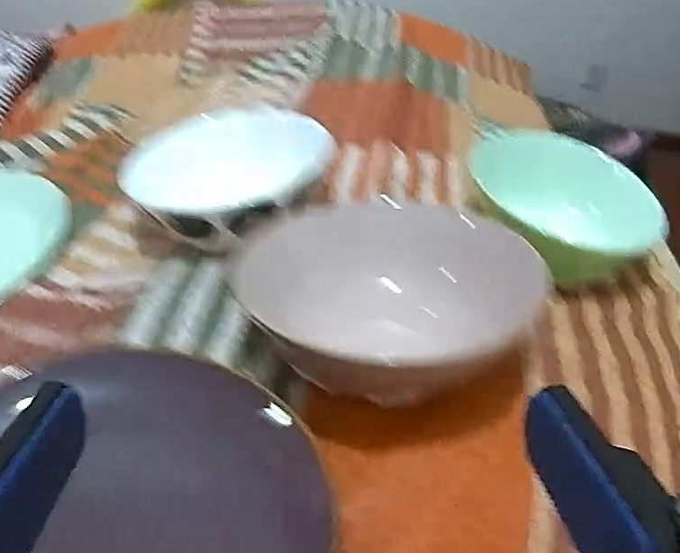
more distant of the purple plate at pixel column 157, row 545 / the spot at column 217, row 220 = The spot at column 217, row 220.
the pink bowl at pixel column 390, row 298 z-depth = 32 cm.
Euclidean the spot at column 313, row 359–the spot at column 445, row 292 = 11 cm.
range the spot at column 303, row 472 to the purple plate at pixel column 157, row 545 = 7 cm.
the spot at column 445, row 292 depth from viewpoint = 31 cm.
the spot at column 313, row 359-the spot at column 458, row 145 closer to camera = The spot at column 313, row 359.
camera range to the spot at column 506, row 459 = 25 cm.
